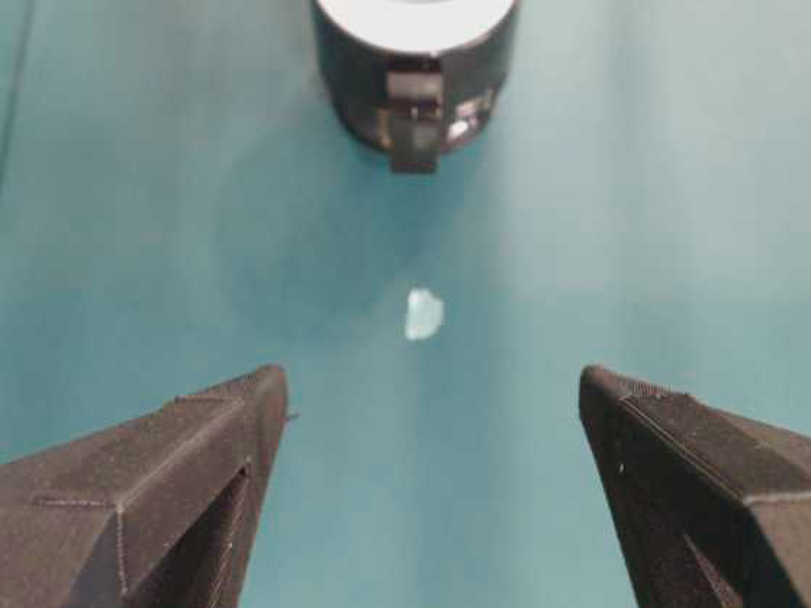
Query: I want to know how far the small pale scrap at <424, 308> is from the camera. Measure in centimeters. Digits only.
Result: 32.0
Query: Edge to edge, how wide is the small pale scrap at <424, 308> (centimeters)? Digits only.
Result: 1.3
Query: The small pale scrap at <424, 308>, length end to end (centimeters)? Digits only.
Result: 1.8
